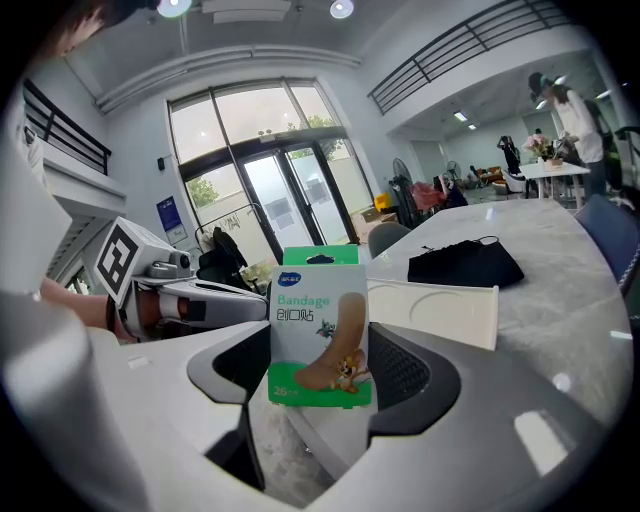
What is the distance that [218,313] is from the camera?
11.5cm

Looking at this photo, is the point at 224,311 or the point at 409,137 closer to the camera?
the point at 224,311

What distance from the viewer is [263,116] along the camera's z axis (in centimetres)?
222.0

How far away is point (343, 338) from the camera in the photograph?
0.085 metres

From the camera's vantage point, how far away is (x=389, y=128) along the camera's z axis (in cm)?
290.8

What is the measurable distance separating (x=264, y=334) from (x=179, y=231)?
2485 millimetres

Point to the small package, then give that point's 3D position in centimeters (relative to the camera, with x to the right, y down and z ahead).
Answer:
(318, 323), at (-0.1, 4.5, 8.8)

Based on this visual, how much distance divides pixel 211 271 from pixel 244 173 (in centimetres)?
167.8

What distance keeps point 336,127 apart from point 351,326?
3897mm

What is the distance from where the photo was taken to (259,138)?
2.235 meters

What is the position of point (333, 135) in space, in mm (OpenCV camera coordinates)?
(290, -2482, 2804)

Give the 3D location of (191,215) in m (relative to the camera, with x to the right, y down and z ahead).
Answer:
(-1.838, -0.501, 1.757)

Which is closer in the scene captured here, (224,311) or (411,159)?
(224,311)

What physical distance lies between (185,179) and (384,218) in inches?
135.22

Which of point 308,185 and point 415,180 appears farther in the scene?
point 415,180

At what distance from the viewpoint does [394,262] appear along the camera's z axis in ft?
1.546

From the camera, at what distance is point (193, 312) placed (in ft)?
0.345

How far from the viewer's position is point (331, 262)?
104 millimetres
